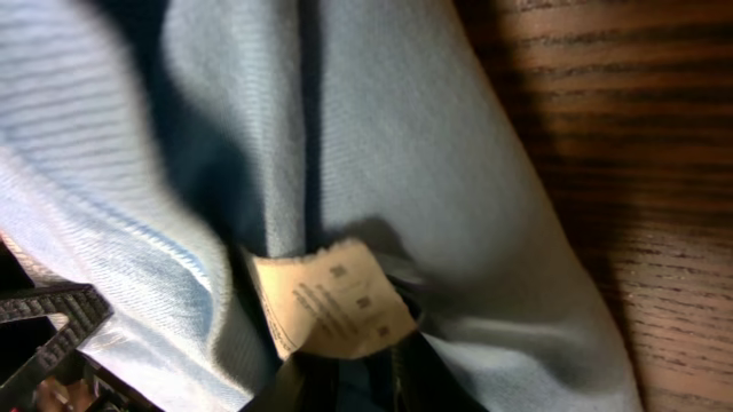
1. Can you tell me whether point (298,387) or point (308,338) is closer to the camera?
Point (298,387) is closest.
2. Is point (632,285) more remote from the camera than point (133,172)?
no
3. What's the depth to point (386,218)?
About 8.3 centimeters from the camera.
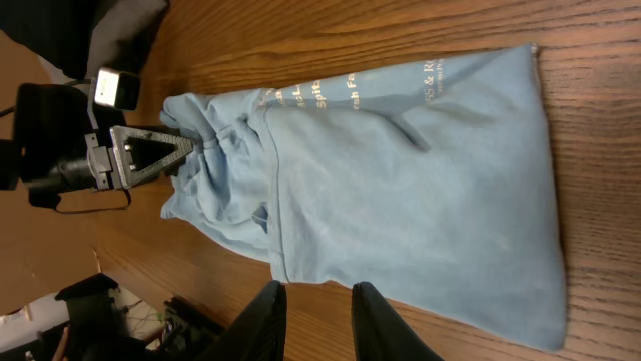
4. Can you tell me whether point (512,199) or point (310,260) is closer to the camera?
Point (512,199) is closest.
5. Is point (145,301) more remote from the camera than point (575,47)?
yes
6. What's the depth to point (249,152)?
About 33.9 centimeters from the camera.
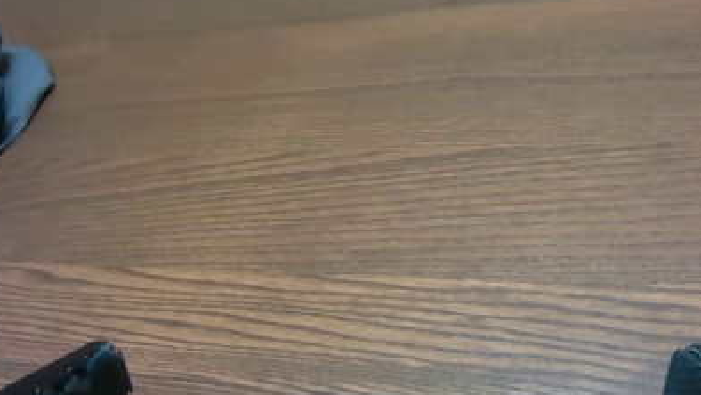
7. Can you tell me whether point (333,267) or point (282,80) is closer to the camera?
Point (333,267) is closest.
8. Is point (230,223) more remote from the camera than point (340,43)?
no
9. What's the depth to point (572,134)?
About 38.9 centimeters from the camera.
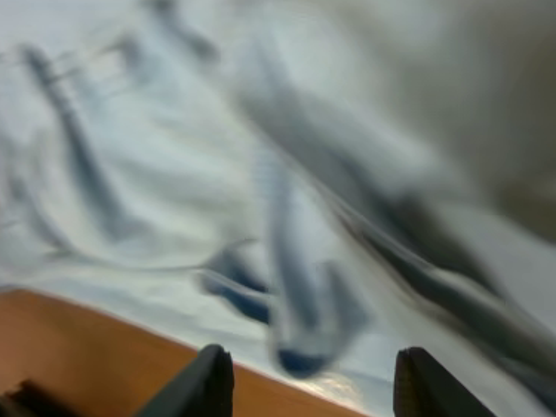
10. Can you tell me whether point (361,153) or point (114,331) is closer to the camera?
Point (361,153) is closest.
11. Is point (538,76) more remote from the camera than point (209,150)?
no
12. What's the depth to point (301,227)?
About 18.1 centimeters from the camera.
